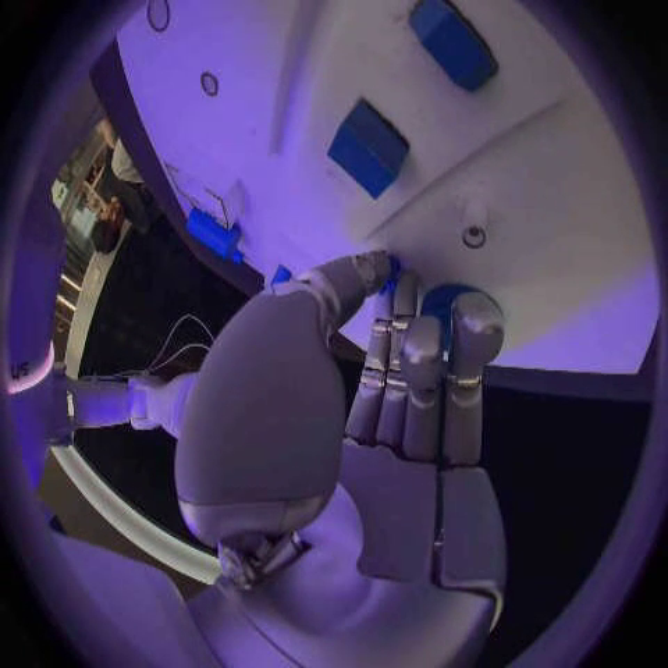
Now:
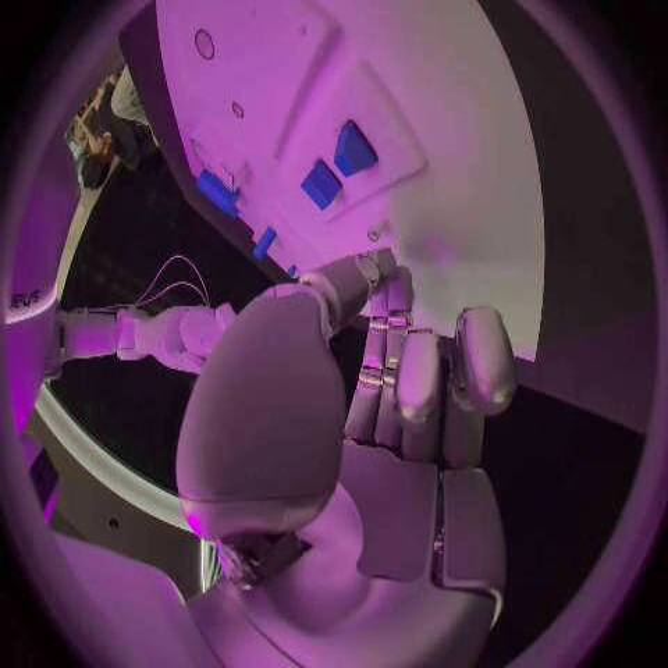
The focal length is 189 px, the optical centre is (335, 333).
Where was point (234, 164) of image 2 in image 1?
[222, 185]
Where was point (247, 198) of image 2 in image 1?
[248, 235]
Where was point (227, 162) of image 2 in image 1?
[212, 182]
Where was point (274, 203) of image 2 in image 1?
[283, 231]
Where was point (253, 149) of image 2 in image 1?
[242, 148]
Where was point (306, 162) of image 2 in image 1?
[329, 130]
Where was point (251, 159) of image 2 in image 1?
[242, 169]
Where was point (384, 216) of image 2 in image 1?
[480, 203]
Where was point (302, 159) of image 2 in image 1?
[321, 128]
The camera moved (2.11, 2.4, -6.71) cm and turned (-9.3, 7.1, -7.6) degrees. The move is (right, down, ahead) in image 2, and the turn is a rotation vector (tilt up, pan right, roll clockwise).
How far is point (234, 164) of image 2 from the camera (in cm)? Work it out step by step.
In image 1: (222, 185)
Lens distortion: too large to triangulate
Depth ≈ 14.8 cm
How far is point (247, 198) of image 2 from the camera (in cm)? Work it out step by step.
In image 1: (248, 235)
Lens distortion: too large to triangulate
Depth ≈ 22.2 cm
